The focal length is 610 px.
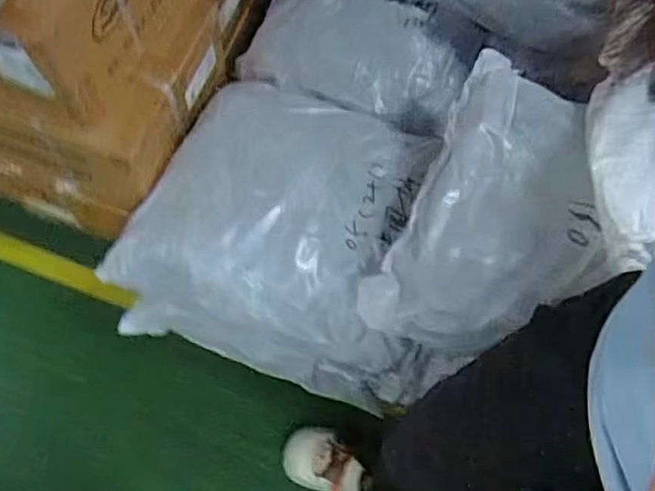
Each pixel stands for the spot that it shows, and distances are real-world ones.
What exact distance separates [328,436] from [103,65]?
69.7 centimetres

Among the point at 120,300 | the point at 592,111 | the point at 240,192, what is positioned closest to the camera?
the point at 592,111

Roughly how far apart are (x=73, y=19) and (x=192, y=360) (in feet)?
2.166

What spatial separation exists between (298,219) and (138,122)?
10.27 inches

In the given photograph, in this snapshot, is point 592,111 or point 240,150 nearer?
point 592,111

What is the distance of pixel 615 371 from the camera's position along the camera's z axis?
44.0 centimetres

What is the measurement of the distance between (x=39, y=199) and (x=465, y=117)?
2.377 feet

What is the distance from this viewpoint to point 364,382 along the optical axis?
939 millimetres

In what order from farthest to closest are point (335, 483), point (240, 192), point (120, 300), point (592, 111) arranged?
1. point (120, 300)
2. point (335, 483)
3. point (240, 192)
4. point (592, 111)

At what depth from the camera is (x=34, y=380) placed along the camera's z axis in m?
1.118

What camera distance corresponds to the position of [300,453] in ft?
3.515

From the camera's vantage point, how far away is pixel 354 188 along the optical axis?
34.88 inches

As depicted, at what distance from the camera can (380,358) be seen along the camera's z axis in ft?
2.838

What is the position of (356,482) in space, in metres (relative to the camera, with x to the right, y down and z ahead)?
(0.048, 0.399, 1.036)

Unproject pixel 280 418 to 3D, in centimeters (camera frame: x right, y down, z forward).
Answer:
(-8.5, 31.2, 110.2)

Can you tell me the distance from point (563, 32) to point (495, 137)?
276 millimetres

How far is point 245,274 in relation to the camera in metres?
0.839

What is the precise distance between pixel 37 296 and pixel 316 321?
0.646m

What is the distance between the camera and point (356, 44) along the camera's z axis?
0.984 m

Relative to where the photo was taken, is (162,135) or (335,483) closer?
(162,135)

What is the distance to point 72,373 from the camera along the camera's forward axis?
113.1 cm

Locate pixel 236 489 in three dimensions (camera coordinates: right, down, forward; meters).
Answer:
(-0.163, 0.435, 1.084)

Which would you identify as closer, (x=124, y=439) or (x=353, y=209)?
(x=353, y=209)
